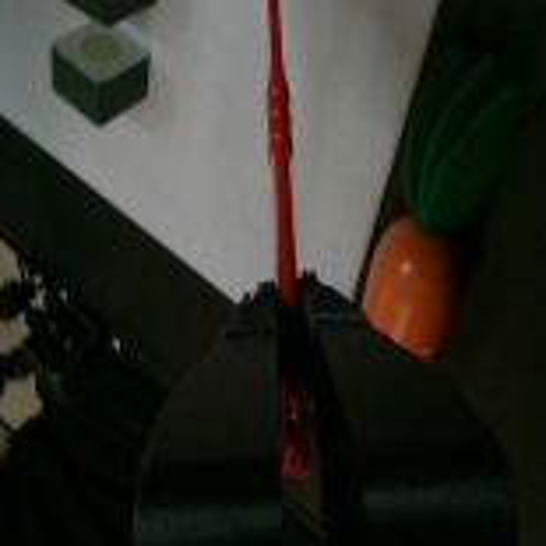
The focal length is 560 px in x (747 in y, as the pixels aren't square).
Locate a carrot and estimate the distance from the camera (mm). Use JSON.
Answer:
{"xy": [424, 276], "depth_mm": 213}

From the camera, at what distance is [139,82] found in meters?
0.300

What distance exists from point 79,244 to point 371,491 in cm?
38.5

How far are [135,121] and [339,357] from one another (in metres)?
0.261

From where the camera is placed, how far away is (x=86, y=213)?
1.309 ft

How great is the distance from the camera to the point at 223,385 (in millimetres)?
94

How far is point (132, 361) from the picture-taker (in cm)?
43.5

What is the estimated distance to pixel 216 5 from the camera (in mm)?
267

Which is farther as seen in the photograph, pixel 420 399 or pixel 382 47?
pixel 382 47

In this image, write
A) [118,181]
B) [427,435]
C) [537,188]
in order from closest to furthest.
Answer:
[427,435], [537,188], [118,181]

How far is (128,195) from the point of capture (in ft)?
1.190

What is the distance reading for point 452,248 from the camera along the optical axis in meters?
0.219

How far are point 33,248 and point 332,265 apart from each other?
294mm

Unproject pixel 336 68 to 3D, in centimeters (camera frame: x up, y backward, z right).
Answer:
(6.8, -24.3, 2.8)

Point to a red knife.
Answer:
(280, 118)

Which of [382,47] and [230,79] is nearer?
[382,47]

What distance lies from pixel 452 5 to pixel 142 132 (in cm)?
19.3

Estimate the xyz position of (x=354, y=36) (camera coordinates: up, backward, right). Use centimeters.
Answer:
(7.5, -23.3, 3.4)

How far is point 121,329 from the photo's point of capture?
1.411 ft
